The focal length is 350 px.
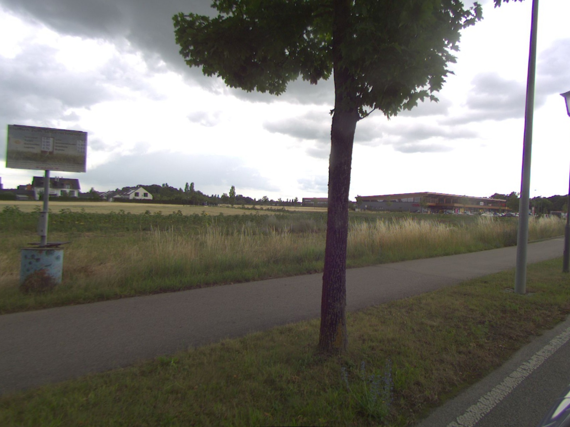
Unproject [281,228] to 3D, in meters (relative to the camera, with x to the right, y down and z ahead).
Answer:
(-0.17, 0.97, 22.94)

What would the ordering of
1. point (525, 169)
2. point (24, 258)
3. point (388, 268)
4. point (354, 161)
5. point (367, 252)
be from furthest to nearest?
point (367, 252) > point (388, 268) > point (525, 169) > point (24, 258) > point (354, 161)

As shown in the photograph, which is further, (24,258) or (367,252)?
(367,252)

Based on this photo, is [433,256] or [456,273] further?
[433,256]

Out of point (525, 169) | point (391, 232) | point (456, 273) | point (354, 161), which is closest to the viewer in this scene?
point (354, 161)

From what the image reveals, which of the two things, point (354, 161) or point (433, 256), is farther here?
point (433, 256)

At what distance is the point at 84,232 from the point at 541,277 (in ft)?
61.5

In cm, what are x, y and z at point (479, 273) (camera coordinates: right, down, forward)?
(452, 135, 808)

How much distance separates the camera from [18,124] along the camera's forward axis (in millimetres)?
6050

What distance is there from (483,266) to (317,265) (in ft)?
15.1

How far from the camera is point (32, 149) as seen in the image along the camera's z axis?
6126 mm

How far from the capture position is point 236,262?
8.15m

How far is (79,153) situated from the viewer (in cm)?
636

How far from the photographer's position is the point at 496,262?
33.0 feet

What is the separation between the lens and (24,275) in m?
5.86

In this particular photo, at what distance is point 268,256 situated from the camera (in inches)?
355

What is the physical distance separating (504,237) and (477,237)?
5.77 ft

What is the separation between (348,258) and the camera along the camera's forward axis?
9875 mm

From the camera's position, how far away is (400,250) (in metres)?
11.3

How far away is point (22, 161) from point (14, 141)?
333 millimetres

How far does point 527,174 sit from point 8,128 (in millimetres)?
8913

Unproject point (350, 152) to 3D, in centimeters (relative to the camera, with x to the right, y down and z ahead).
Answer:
(63, -55, 332)

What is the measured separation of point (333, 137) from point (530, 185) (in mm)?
4952
